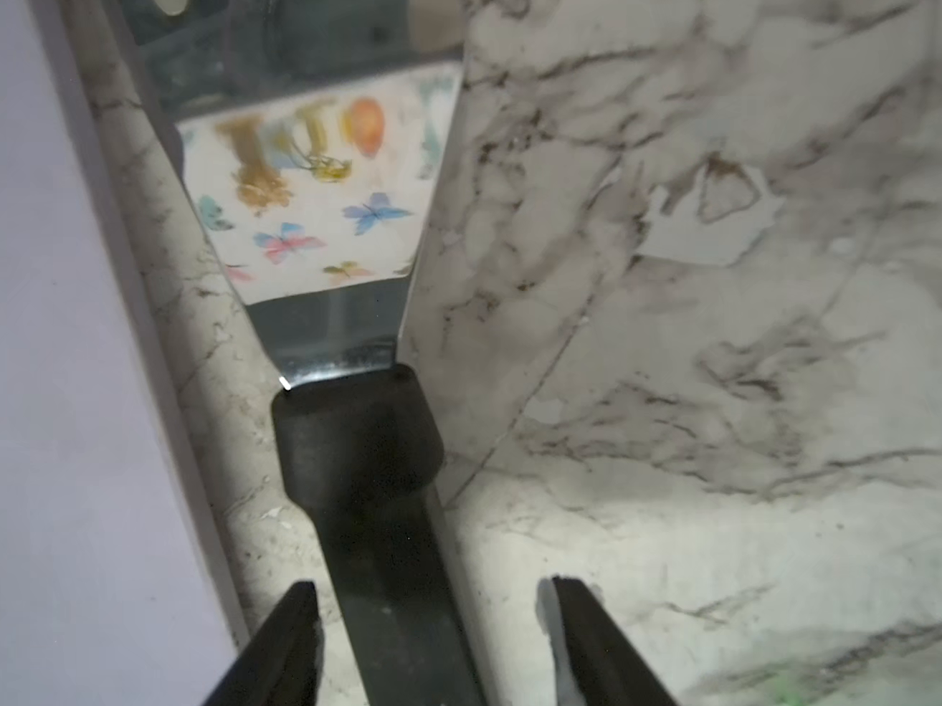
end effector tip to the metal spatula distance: 3 inches
